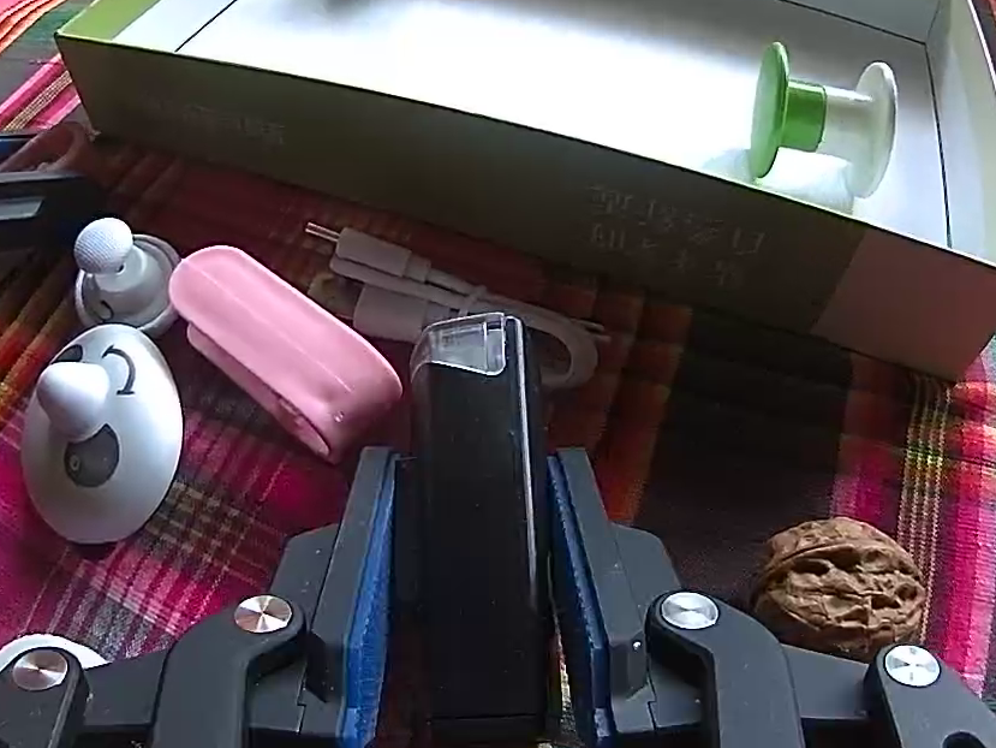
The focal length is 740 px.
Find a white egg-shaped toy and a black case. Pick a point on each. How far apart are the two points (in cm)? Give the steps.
White egg-shaped toy: at (105, 435), depth ≈ 11.6 cm
Black case: at (479, 526), depth ≈ 10.0 cm
Difference in the image plane ≈ 6.5 cm
Depth difference = 11.6 − 10.0 = 1.6 cm
Total distance = √(difference in the image plane² + depth difference²) = √(6.5² + 1.6²) = 6.7 cm
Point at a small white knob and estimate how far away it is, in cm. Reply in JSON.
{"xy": [112, 256], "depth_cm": 13.1}
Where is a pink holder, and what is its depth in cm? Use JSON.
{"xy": [279, 351], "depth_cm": 12.5}
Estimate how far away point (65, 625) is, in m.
0.11
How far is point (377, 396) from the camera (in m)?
0.12
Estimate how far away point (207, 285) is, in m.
0.13
